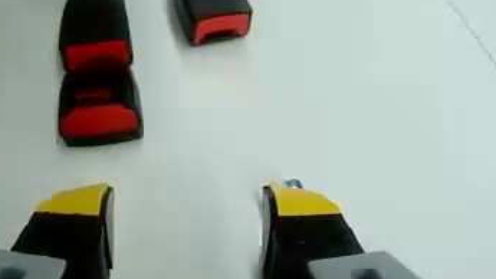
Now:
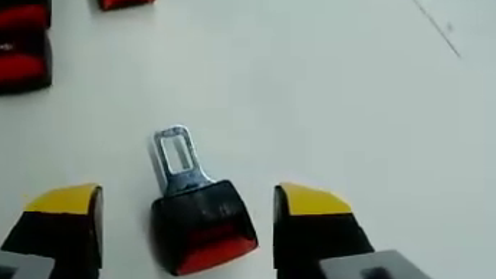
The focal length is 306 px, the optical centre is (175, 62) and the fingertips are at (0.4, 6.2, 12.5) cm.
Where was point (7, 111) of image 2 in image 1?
[94, 167]
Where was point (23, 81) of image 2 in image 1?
[112, 134]
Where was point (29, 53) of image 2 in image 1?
[121, 103]
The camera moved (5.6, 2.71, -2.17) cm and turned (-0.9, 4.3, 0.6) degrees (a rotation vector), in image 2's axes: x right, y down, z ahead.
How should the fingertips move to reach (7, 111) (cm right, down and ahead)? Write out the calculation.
Match in image 1: (94, 167)
Lens distortion: too large to triangulate
Estimated depth: about 19.6 cm
Right of the camera: about -12.2 cm
Down from the camera: about 3.6 cm
From the fingertips = (right, down, depth) - fingertips = (-12.2, 3.6, 19.6) - (0.4, 6.2, 12.5) = (-12.6, -2.6, 7.1) cm
Would closing now pinch that exact spot? no
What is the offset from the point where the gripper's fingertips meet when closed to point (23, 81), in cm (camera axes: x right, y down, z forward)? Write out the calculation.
Match in image 1: (112, 134)
Lens distortion: too large to triangulate
Estimated depth: about 19.0 cm
Right of the camera: about -10.4 cm
Down from the camera: about 1.3 cm
From the fingertips = (right, down, depth) - fingertips = (-10.4, 1.3, 19.0) - (0.4, 6.2, 12.5) = (-10.8, -4.9, 6.5) cm
Would closing now pinch that exact spot? no
